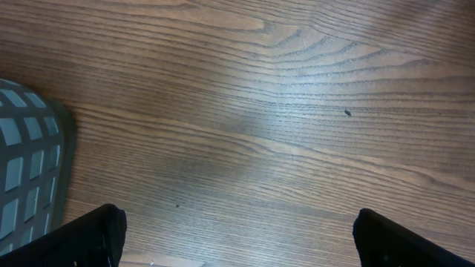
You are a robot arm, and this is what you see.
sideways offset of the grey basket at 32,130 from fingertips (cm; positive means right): -15.6
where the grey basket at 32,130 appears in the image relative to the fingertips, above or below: above
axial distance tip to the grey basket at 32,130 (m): 0.092
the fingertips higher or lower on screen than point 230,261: higher
